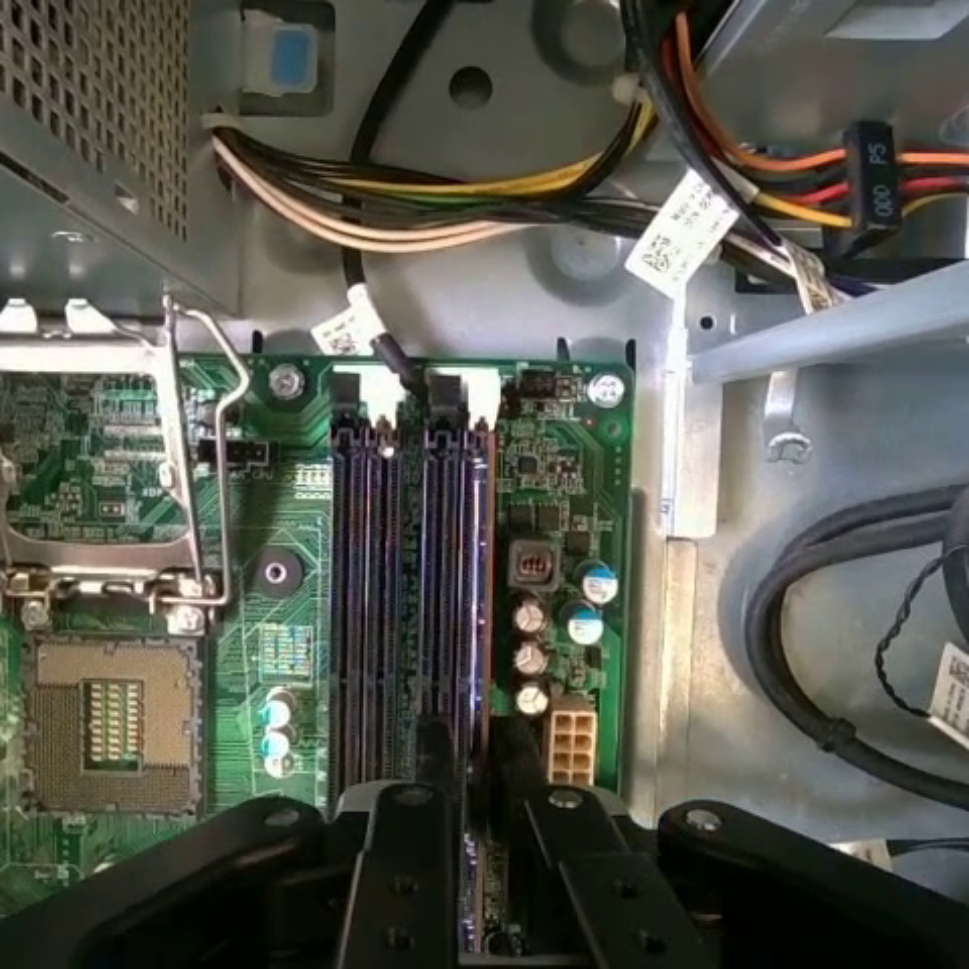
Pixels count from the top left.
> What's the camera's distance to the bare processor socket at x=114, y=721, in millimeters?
184mm, roughly.
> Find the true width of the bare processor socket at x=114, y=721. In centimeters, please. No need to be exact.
Looks like 4cm.
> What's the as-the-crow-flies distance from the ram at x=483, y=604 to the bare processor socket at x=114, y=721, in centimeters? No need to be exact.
Best guess: 9cm.
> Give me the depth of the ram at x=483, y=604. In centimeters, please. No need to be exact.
It's roughly 16cm from the lens.
